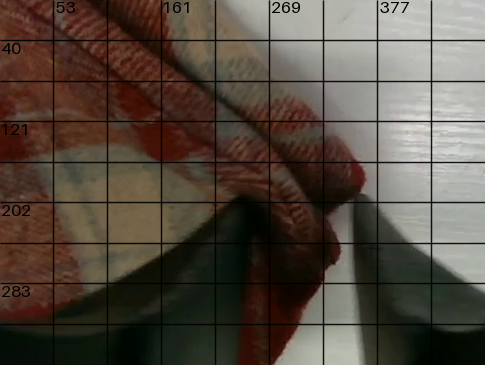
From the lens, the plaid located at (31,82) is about 13.9 centimetres away.
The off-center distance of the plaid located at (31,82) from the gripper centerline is 7.1 centimetres left.
